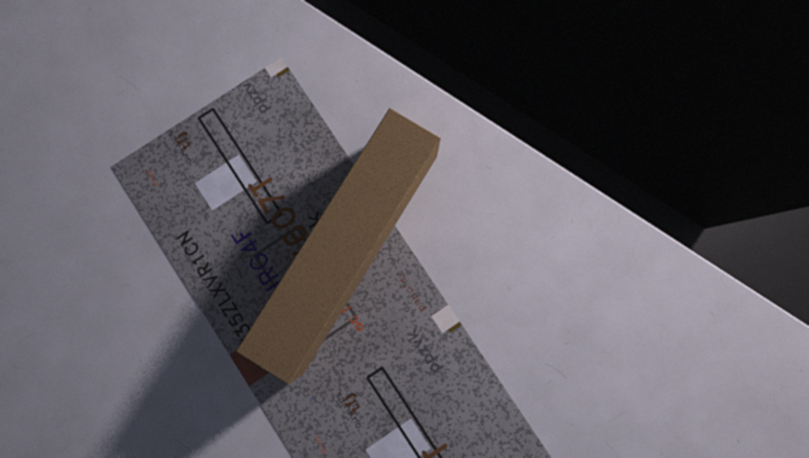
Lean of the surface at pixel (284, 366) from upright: 90°
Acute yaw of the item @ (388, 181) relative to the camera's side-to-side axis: 59°
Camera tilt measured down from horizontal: 84°
